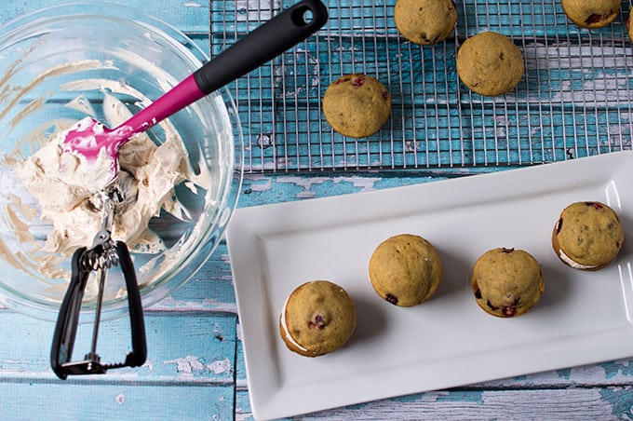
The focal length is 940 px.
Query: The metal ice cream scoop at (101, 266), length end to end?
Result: approx. 15.6 cm
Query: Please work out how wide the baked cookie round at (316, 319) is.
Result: approx. 6.3 cm
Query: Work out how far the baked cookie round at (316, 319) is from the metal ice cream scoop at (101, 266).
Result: approx. 18.5 cm
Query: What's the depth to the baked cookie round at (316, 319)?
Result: approx. 79.5 cm
